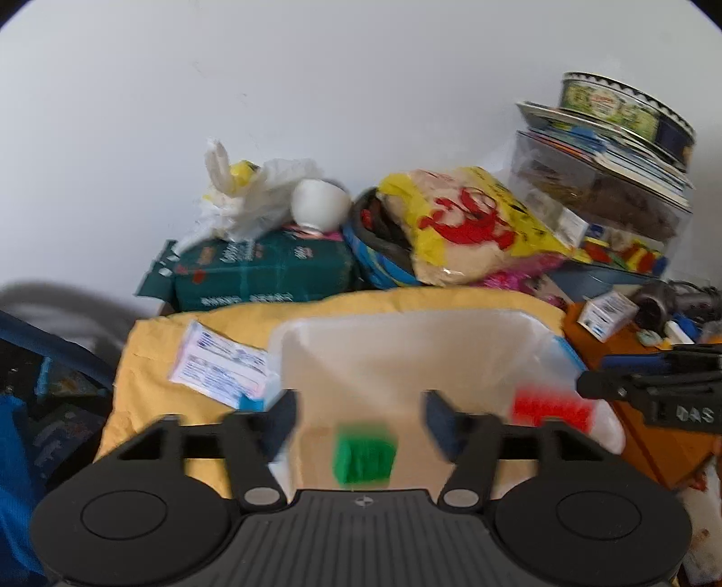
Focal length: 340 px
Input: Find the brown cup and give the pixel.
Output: not found
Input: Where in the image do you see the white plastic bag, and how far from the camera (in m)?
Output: 253,199, 0.434 meters
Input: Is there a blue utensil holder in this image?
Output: nope
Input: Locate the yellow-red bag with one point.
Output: 469,226
